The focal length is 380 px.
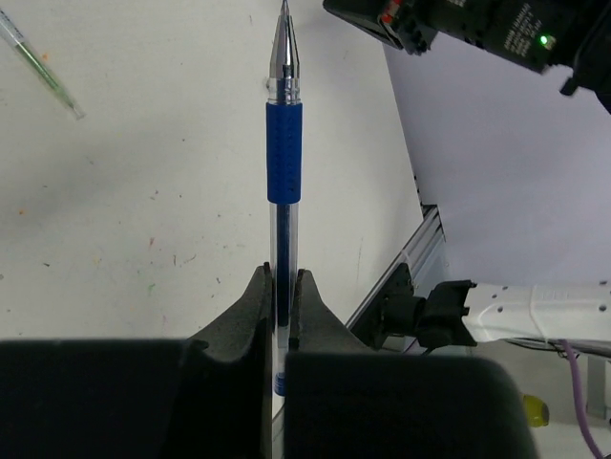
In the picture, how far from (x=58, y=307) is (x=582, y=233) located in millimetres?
777

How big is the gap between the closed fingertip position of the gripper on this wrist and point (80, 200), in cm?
20.6

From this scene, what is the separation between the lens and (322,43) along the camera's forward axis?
49.3 cm

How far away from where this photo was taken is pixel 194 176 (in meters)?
0.35

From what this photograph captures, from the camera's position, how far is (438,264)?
0.80 metres

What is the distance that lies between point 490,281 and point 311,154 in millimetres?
555

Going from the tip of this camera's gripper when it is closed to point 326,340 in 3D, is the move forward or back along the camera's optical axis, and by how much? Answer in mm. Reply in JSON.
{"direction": "back", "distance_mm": 69}

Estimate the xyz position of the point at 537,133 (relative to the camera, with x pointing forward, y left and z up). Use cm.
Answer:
(61.8, -38.9, 16.5)

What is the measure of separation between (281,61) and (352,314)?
19.13 inches

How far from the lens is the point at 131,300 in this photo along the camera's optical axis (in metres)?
0.30

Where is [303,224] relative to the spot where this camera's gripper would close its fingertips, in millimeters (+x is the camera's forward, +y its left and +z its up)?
(317, -5, 27)

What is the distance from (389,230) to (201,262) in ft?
1.22

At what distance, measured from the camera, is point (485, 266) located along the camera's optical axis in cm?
79.8

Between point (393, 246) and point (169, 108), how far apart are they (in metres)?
0.44

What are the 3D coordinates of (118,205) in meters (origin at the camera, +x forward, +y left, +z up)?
(0.295, 0.147, 0.021)

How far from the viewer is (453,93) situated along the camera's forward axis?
65.9cm

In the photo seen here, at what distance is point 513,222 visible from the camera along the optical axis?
0.71 meters

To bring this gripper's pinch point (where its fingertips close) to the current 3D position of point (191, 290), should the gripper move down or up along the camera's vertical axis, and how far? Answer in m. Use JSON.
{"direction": "down", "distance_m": 0.036}

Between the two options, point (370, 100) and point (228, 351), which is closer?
point (228, 351)

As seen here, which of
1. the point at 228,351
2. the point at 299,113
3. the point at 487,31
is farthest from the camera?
the point at 487,31

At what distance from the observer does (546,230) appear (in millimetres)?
687

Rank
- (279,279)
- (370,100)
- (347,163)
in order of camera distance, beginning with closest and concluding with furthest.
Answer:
(279,279) → (347,163) → (370,100)

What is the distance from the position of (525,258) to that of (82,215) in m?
0.77

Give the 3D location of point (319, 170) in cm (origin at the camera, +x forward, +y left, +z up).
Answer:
(49.0, -2.0, 8.0)

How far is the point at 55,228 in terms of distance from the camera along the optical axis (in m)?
0.26

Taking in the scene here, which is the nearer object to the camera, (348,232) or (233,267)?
(233,267)

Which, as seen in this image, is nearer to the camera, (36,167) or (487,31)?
(36,167)
